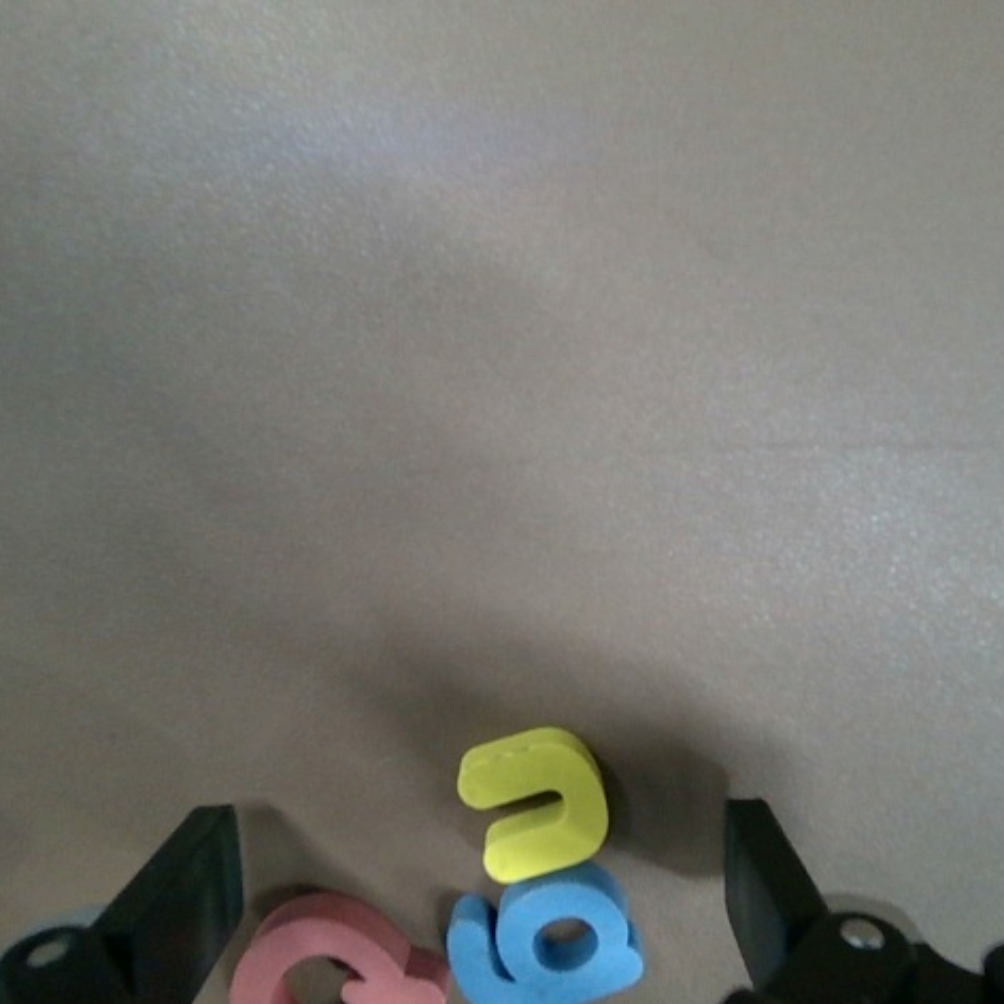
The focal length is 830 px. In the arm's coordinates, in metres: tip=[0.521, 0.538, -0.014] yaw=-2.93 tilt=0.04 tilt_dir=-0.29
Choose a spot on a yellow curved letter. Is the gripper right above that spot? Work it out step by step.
Yellow curved letter: pixel (583, 802)
Where the gripper would land: (484, 813)
Offset right in the picture ≈ 0.020 m
Offset up in the picture ≈ 0.010 m
Picture right, in the arm's axes = (cos(yaw), sin(yaw)) = (cos(-2.93), sin(-2.93)) = (-0.978, -0.210)
Picture up, in the arm's axes = (-sin(yaw), cos(yaw)) = (0.210, -0.978)
Move = offset right × picture right + offset up × picture up = 0.020 × (-0.978, -0.210) + 0.010 × (0.210, -0.978) = (-0.017, -0.014) m
New position = tip + move = (0.521, 0.538) + (-0.017, -0.014) = (0.504, 0.524) m
Distance to move = √((-0.017)² + (-0.014)²) = 0.022 m
Lined up (within 0.02 m)? 0.022 ≥ 0.02, so no
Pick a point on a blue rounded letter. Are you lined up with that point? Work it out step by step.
Blue rounded letter: pixel (547, 945)
Where the gripper would land: (484, 813)
Offset right in the picture ≈ 0.013 m
Offset up in the picture ≈ -0.019 m
Picture right, in the arm's axes = (cos(yaw), sin(yaw)) = (cos(-2.93), sin(-2.93)) = (-0.978, -0.210)
Picture up, in the arm's axes = (-sin(yaw), cos(yaw)) = (0.210, -0.978)
Move = offset right × picture right + offset up × picture up = 0.013 × (-0.978, -0.210) + (-0.019) × (0.210, -0.978) = (-0.017, 0.016) m
New position = tip + move = (0.521, 0.538) + (-0.017, 0.016) = (0.504, 0.554) m
Distance to move = √((-0.017)² + 0.016²) = 0.023 m
Lined up (within 0.02 m)? 0.023 ≥ 0.02, so no
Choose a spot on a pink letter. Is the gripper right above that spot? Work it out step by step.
Pink letter: pixel (332, 962)
Where the gripper would land: (484, 813)
Offset right in the picture ≈ -0.028 m
Offset up in the picture ≈ -0.024 m
Picture right, in the arm's axes = (cos(yaw), sin(yaw)) = (cos(-2.93), sin(-2.93)) = (-0.978, -0.210)
Picture up, in the arm's axes = (-sin(yaw), cos(yaw)) = (0.210, -0.978)
Move = offset right × picture right + offset up × picture up = -0.028 × (-0.978, -0.210) + (-0.024) × (0.210, -0.978) = (0.022, 0.029) m
New position = tip + move = (0.521, 0.538) + (0.022, 0.029) = (0.543, 0.567) m
Distance to move = √(0.022² + 0.029²) = 0.036 m
Lined up (within 0.02 m)? 0.036 ≥ 0.02, so no
